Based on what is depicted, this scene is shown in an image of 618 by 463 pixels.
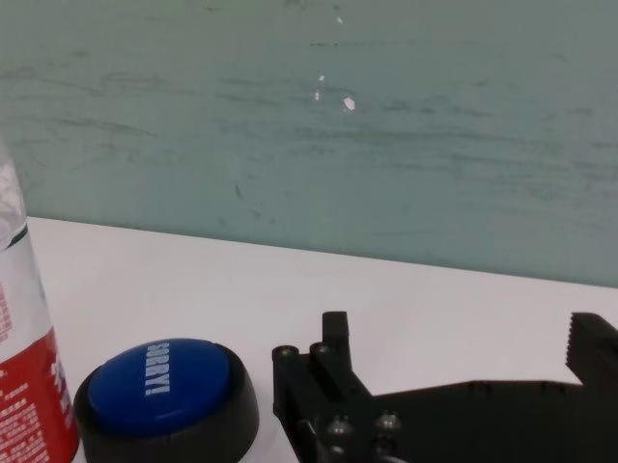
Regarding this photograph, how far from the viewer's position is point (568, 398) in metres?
0.119

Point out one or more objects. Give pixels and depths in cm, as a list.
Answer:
- button (166,393): 25.7 cm

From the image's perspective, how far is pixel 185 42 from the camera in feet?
1.542

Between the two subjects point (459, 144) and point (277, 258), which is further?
point (277, 258)

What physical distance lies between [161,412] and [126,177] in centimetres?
34.5

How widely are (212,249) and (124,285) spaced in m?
0.085

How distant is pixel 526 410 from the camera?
0.114 meters

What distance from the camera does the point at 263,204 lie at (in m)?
0.499

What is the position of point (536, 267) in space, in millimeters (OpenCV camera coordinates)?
(159, 21, 429)

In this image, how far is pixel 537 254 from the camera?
0.424 m

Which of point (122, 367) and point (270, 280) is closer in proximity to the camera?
point (122, 367)

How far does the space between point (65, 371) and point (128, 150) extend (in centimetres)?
24.8

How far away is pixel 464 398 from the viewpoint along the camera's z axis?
118 millimetres

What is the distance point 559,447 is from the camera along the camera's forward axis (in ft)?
0.344

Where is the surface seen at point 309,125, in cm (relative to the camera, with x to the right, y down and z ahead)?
(-0.6, -8.9, 45.5)

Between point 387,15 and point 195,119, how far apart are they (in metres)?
0.184

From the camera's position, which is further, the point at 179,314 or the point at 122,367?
the point at 179,314

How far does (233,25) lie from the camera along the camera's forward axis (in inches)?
17.66
